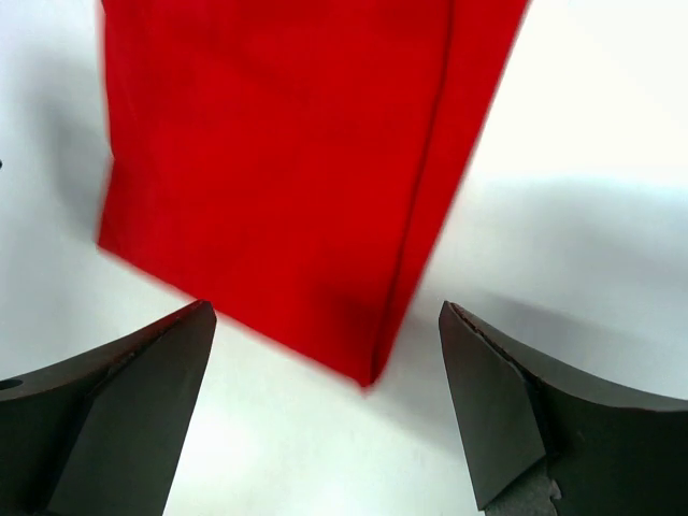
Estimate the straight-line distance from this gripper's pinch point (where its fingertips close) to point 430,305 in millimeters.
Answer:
84

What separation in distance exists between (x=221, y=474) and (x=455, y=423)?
0.20 m

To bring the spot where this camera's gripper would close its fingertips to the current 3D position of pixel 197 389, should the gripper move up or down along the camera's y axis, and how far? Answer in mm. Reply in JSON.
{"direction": "down", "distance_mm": 23}

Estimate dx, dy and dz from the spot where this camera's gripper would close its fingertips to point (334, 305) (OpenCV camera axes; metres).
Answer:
(0.001, 0.007, 0.089)

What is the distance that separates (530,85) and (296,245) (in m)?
0.14

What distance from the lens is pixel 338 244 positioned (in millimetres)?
230

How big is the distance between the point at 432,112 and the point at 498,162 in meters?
0.04

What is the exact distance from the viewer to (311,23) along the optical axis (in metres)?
0.21

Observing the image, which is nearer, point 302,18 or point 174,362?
point 174,362

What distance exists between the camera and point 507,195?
7.43 inches

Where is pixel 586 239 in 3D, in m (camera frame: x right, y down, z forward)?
(0.103, -0.011, 0.177)

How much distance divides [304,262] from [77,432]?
0.569 feet

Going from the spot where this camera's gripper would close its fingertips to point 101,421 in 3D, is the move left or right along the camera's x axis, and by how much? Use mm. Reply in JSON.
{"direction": "left", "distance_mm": 41}

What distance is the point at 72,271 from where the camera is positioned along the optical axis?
36.5 cm

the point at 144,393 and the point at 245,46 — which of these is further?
the point at 245,46

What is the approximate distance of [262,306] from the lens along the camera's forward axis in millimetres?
265

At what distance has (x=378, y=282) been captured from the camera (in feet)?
0.73

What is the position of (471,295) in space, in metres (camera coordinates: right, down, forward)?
(0.062, 0.015, 0.205)

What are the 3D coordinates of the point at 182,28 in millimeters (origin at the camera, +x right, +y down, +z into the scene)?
(-96, -140, 246)

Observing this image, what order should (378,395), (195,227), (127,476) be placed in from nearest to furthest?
(127,476) → (378,395) → (195,227)

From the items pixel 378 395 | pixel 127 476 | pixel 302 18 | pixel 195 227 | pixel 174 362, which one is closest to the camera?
pixel 127 476

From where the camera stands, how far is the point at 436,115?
194 mm

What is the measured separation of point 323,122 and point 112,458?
0.594 ft

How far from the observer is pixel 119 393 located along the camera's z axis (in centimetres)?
8.7

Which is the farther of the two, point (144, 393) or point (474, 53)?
point (474, 53)

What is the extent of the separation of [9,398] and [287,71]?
202mm

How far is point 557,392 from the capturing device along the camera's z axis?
0.237ft
